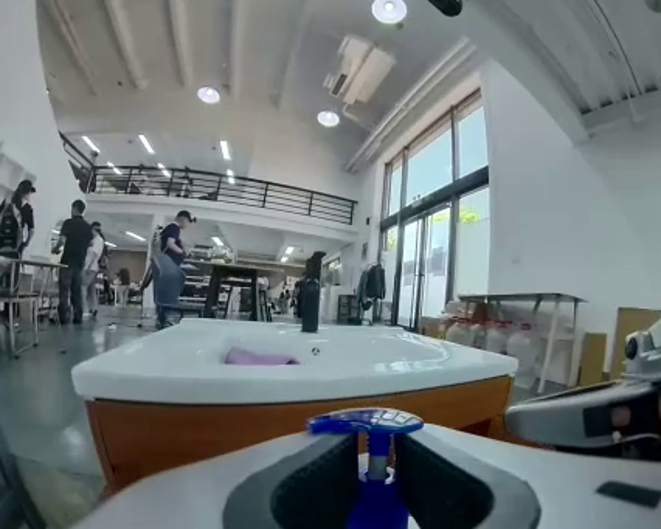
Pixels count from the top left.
Which has the lower depth value, the surface at (481, 428) or the surface at (388, 98)?
Options: the surface at (481, 428) | the surface at (388, 98)
Answer: the surface at (481, 428)
Which has the lower depth value, the surface at (342, 137) or the surface at (411, 222)?
Options: the surface at (342, 137) | the surface at (411, 222)
Answer: the surface at (411, 222)
Which has the lower depth value, the surface at (384, 301) or the surface at (365, 217)?
Options: the surface at (365, 217) | the surface at (384, 301)
Answer: the surface at (384, 301)
Is the surface at (484, 214) less than 1.2 m out from the lens?
Options: Yes | No
Answer: No
Based on this photo, what's the distance between the surface at (484, 214) and the surface at (481, 428)?
Options: 5.81 m | 3.52 m
Answer: 3.52 m
